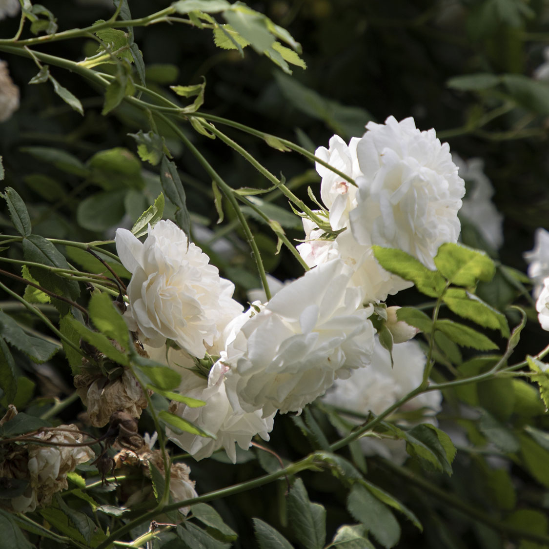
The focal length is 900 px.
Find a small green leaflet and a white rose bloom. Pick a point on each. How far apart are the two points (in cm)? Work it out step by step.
Small green leaflet: pixel (411, 270), depth ≈ 31.0 cm
White rose bloom: pixel (299, 343), depth ≈ 29.0 cm
Gap across the image ≈ 4.6 cm
Depth gap = 31.0 - 29.0 = 2.0 cm
Straight-line distance = √(gap across the image² + depth gap²) = √(4.6² + 2.0²) = 5.0 cm
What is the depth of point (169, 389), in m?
0.297
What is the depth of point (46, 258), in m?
0.349
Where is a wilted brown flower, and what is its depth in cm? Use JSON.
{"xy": [157, 460], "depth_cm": 36.6}
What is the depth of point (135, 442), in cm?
32.2
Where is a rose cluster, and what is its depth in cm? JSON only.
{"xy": [302, 306], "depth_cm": 30.0}
